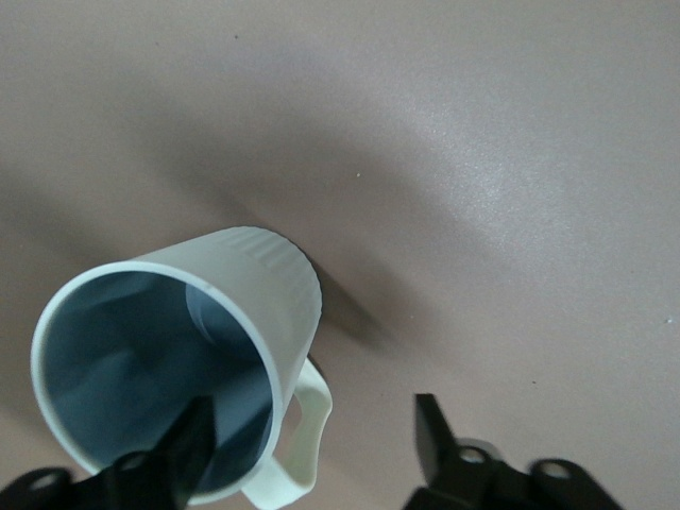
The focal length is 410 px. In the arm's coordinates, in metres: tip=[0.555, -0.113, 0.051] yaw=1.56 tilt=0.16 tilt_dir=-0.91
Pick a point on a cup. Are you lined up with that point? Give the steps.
Cup: pixel (214, 313)
Spot straight below the gripper: (334, 344)
Error right in the picture ~ -0.064 m
Error up in the picture ~ 0.017 m
Picture right, in the arm's axes = (cos(yaw), sin(yaw)) = (cos(1.56), sin(1.56)) = (0.011, 1.000)
Picture up, in the arm's axes = (-sin(yaw), cos(yaw)) = (-1.000, 0.011)
Move = error right * picture right + error up * picture up = -0.064 * (0.011, 1.000) + 0.017 * (-1.000, 0.011) = (-0.018, -0.064) m
Goal = tip + move = (0.555, -0.113) + (-0.018, -0.064) = (0.537, -0.177) m
Distance to move = sqrt((-0.018)**2 + (-0.064)**2) = 0.066 m
Lined up (within 0.02 m)? 0.066 >= 0.02, so no
